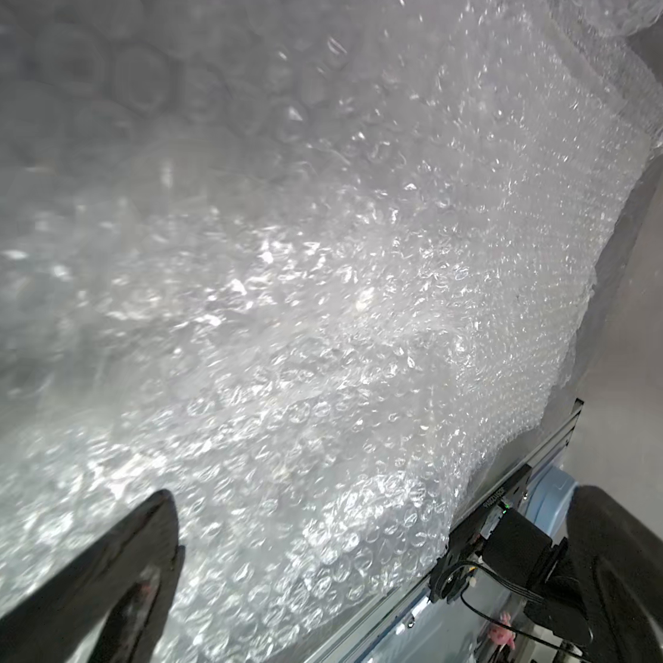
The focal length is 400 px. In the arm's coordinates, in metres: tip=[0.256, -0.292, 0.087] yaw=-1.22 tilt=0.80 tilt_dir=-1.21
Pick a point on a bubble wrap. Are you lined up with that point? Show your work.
Bubble wrap: at (213, 207)
Where the gripper would land if it went straight down: (235, 389)
Offset right in the picture ≈ 0.002 m
Offset up in the picture ≈ 0.059 m
Picture right, in the arm's axes = (cos(yaw), sin(yaw)) = (cos(-1.22), sin(-1.22)) = (0.344, -0.939)
Picture up, in the arm's axes = (-sin(yaw), cos(yaw)) = (0.939, 0.344)
Move = offset right × picture right + offset up × picture up = 0.002 × (0.344, -0.939) + 0.059 × (0.939, 0.344) = (0.056, 0.018) m
Goal = tip + move = (0.256, -0.292) + (0.056, 0.018) = (0.312, -0.274) m
Distance to move = √(0.056² + 0.018²) = 0.059 m
Lined up (within 0.02 m)? 0.059 ≥ 0.02, so no
